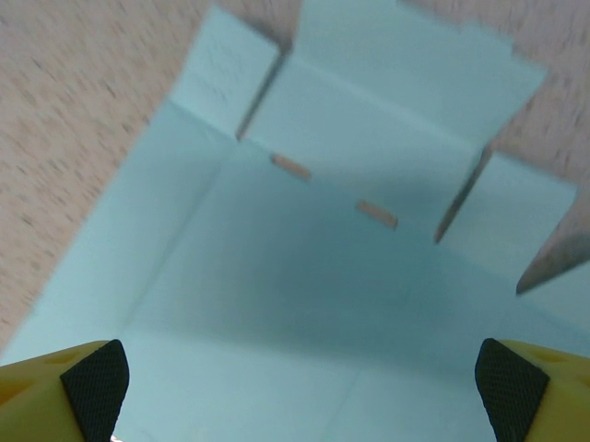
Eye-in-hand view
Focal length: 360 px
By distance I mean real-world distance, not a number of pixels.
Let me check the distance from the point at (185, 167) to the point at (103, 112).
Straight line: 51 mm.
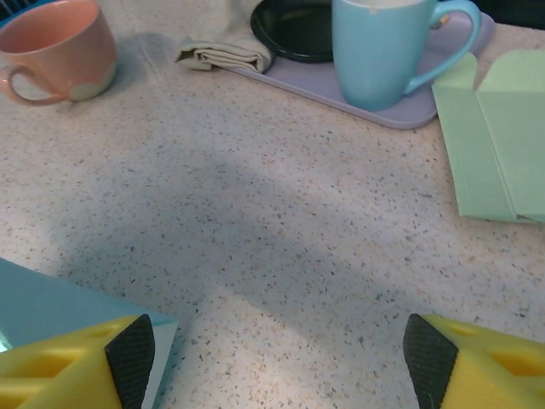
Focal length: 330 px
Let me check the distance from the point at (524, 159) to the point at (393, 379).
Straight line: 202 mm.
